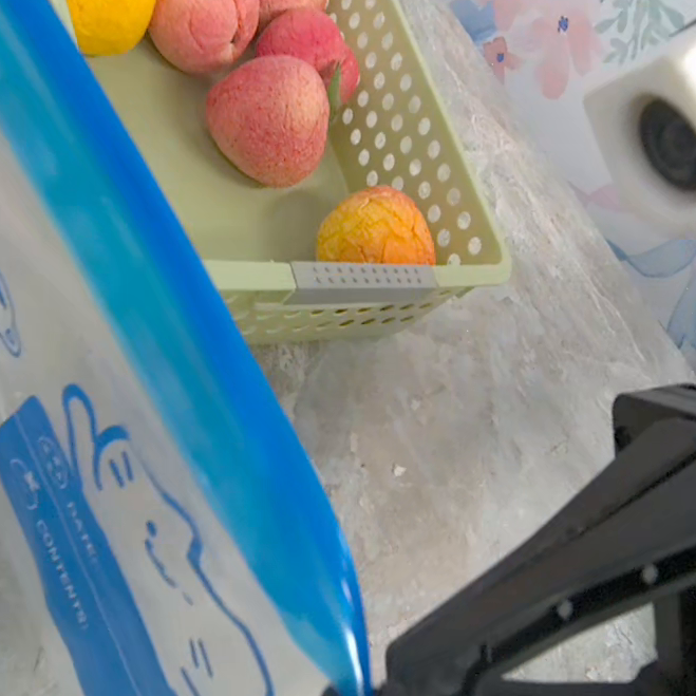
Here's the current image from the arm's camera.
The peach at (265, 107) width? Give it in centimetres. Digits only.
6.0
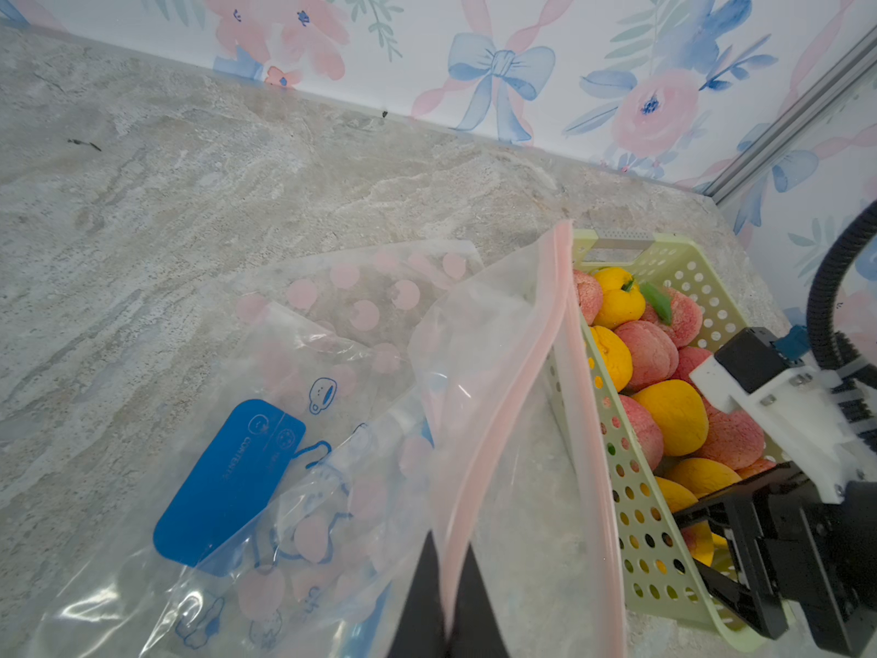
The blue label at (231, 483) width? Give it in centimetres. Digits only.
4.7
